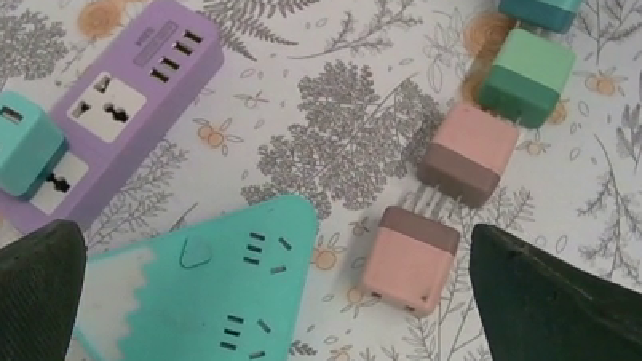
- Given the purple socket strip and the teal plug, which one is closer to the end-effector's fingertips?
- The teal plug.
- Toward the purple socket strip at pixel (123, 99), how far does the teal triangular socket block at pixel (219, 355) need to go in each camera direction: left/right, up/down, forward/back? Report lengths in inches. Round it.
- Left: 2 inches; up: 5 inches; forward: 2 inches.
